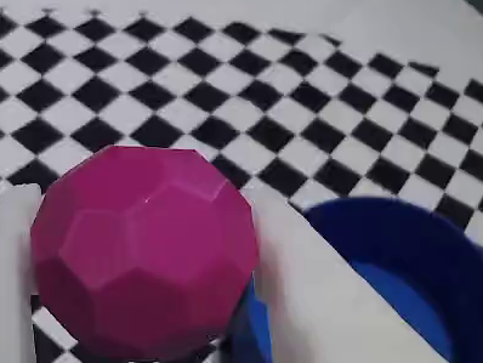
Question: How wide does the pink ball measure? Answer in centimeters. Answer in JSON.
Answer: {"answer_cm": 4}

